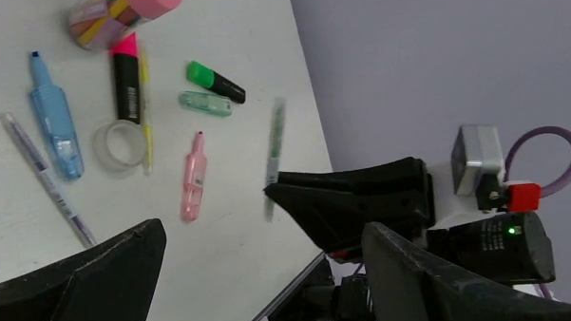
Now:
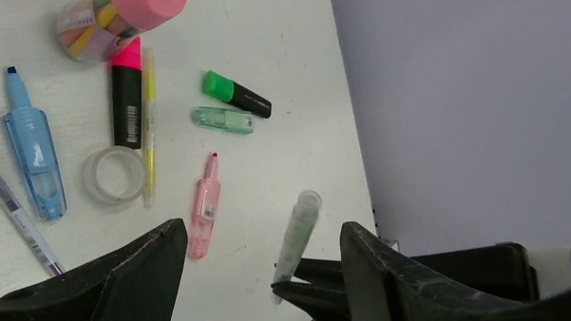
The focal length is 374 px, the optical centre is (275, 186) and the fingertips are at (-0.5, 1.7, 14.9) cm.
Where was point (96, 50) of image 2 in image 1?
[104, 39]
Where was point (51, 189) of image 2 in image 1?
[71, 154]
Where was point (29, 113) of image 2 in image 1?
[51, 90]
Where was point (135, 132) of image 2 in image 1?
[135, 109]
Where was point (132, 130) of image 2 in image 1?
[133, 108]
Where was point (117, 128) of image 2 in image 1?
[120, 106]
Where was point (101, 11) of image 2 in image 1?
[113, 5]
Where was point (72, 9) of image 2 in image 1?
[85, 4]
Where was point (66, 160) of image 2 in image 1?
[81, 131]
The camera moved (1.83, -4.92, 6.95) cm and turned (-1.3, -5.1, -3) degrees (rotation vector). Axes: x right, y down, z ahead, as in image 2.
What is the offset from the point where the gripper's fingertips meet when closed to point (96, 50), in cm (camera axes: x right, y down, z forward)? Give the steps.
Match in image 1: (104, 39)
Lens distortion: small
Corrected for the turn = (104, 39) rotated by (1.3, 5.1, 3) degrees = (149, 27)
Parallax in x = 149 − 96 = 53 px
Pixels from centre = 149 − 275 = -126 px
Depth = (focal length × move right − pixels from centre × move ahead) ÷ parallax = (374 × 1.83 − (-126) × 6.95) ÷ 53 = (684.42 − (-875.7)) ÷ 53 = 1560.12 ÷ 53 = 29.4 cm
Right of the camera ≈ -14.2 cm
Down from the camera ≈ -10.8 cm
Offset = (right, down, depth) − fingertips = (-14.2, -10.8, 29.4) − (-0.5, 1.7, 14.9) = (-13.7, -12.5, 14.5) cm
Between the fingers? no
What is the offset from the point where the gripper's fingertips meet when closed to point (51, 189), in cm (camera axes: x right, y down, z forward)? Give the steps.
Match in image 1: (71, 154)
Lens distortion: small
Corrected for the turn = (71, 154) rotated by (1.3, 5.1, 3) degrees = (114, 138)
Parallax in x = 114 − 51 = 63 px
Pixels from centre = 114 − 275 = -161 px
Depth = (focal length × move right − pixels from centre × move ahead) ÷ parallax = (374 × 1.83 − (-161) × 6.95) ÷ 63 = (684.42 − (-1118.95)) ÷ 63 = 1803.37 ÷ 63 = 28.6 cm
Right of the camera ≈ -17.3 cm
Down from the camera ≈ 0.2 cm
Offset = (right, down, depth) − fingertips = (-17.3, 0.2, 28.6) − (-0.5, 1.7, 14.9) = (-16.8, -1.5, 13.7) cm
Between the fingers? no
